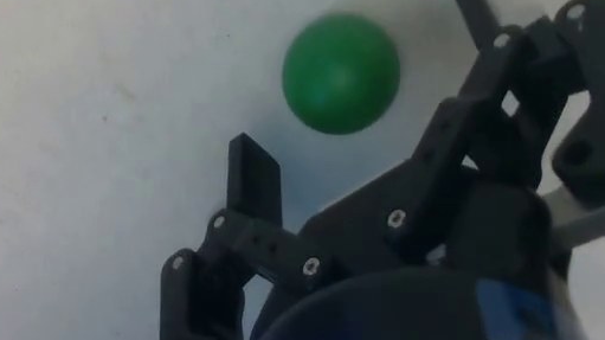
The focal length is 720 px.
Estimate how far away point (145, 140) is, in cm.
31.7
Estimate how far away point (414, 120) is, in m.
0.31
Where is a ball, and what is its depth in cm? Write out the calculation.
Position in the image: (341, 74)
Edges: (340, 13), (340, 134)
Span in pixels = 134 - 13 = 121 px
Actual span ~ 4.4 cm
Depth = focal length * actual span / span in pixels = 720 * 4.4 / 121 = 26.2 cm
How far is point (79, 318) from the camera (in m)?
0.40
